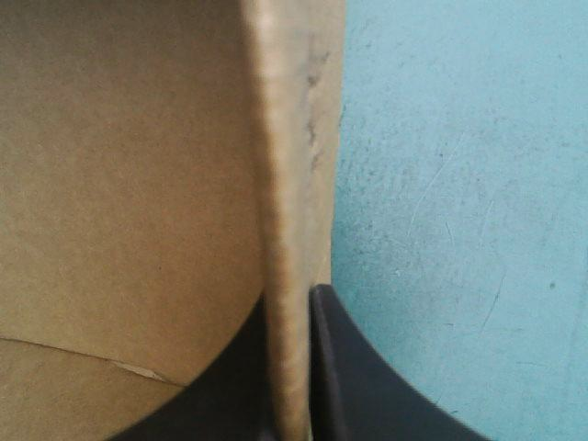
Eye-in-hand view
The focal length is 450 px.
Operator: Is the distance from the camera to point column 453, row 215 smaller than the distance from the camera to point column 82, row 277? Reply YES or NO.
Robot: NO
